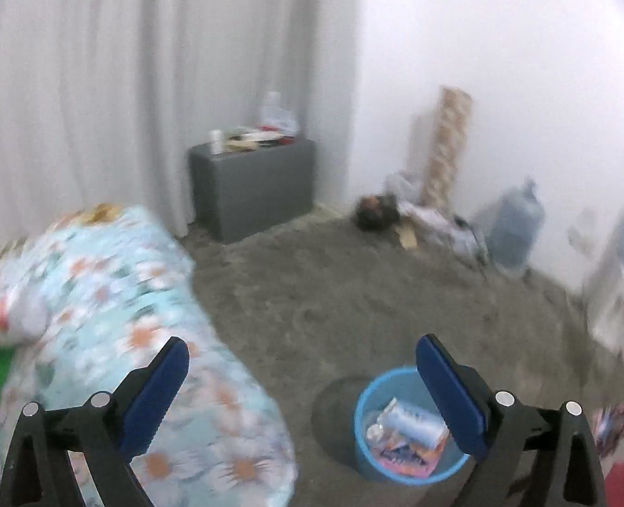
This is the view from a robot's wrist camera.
i need the depth for the spot at (358,273)
Answer in cm. Digits only.
113.9
Report the depth value at the spot at (239,36). Answer in cm. Digits only.
100.3
Which one is more distant from the lens: the spot at (153,482) or the spot at (151,177)?
spot at (151,177)
In terms of distance from the camera, by what margin does the spot at (153,72) exceed the spot at (230,503) (cm)? Digits only.
71.1
Judging from the image, how far is the spot at (239,36) from the spot at (343,324) (cm)? Digits only.
131.8
how far away is the spot at (153,482) from the spot at (153,72)
Answer in cm. Digits only.
123.7
Are the camera and the spot at (343,324) separated by more than 200 centimeters? Answer yes or no.
No
